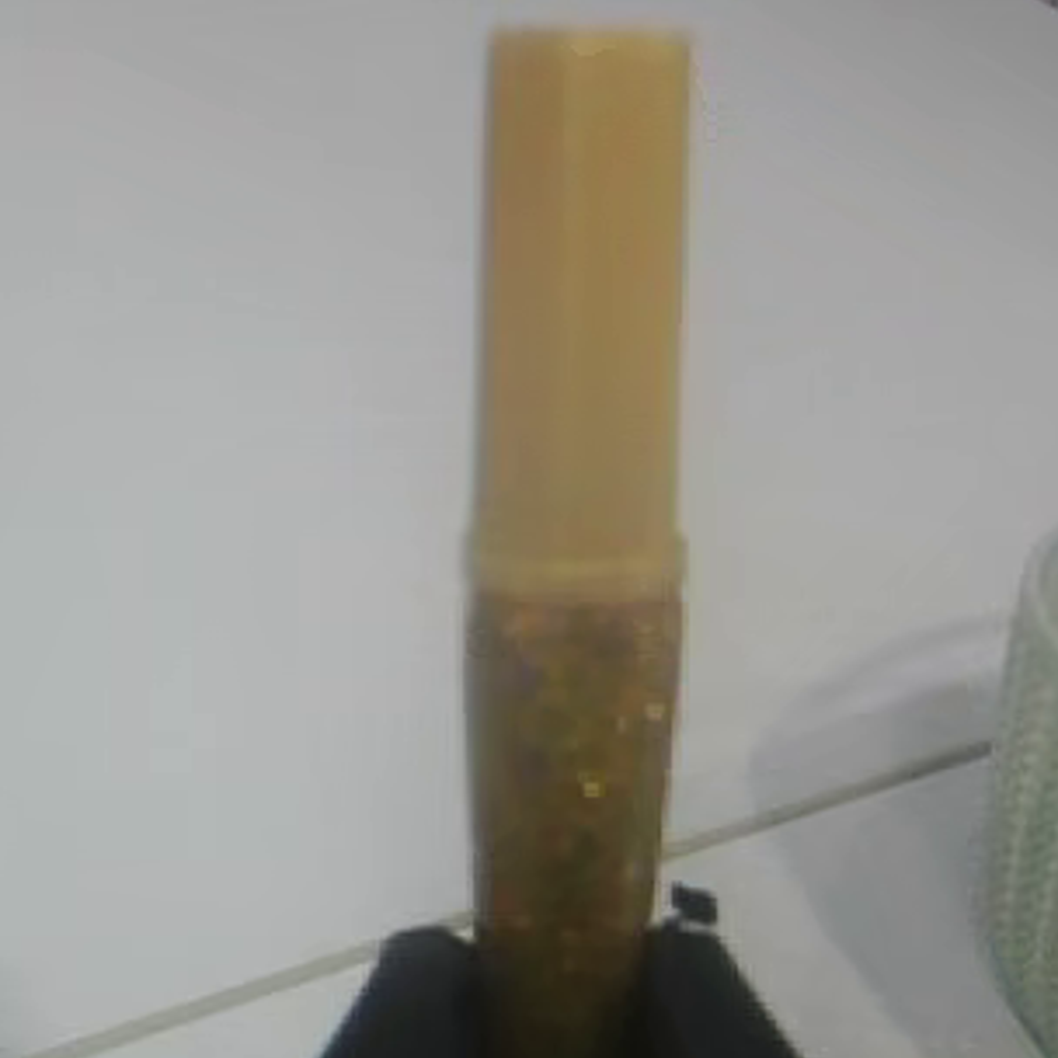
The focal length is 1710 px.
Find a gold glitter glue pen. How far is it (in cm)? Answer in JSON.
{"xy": [575, 520], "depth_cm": 10.2}
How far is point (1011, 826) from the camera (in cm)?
31.2
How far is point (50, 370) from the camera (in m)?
0.500
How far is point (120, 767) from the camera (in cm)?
37.4
